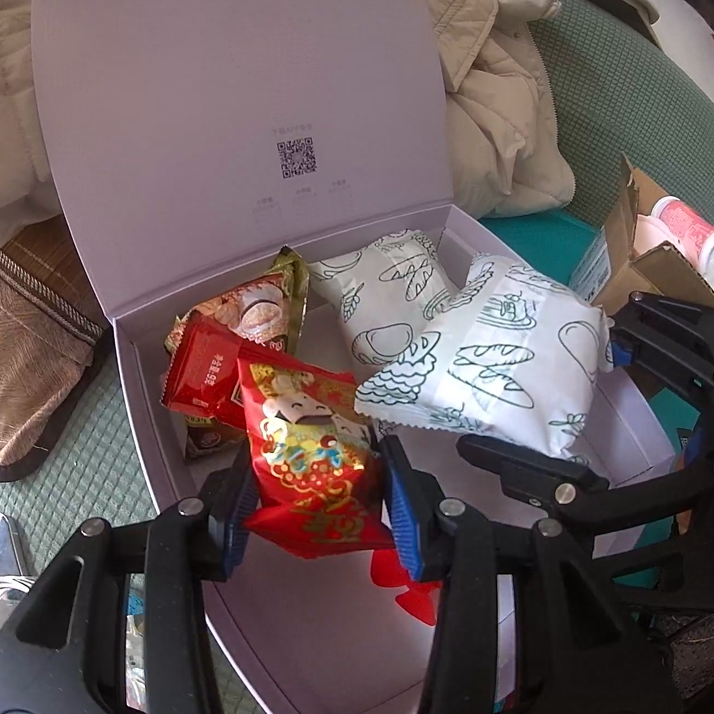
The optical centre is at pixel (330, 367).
Question: Locate the white bread pouch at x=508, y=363 in 3D relative to the camera. Output x, y, z in inches, where the axes are x right, y down, z forward.
Answer: (2.3, 0.1, 3.7)

Question: Estimate the offset from the camera to the red snack packet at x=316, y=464 in inches, expressed along x right, y down, z forward.
Answer: (-0.1, 1.2, 3.6)

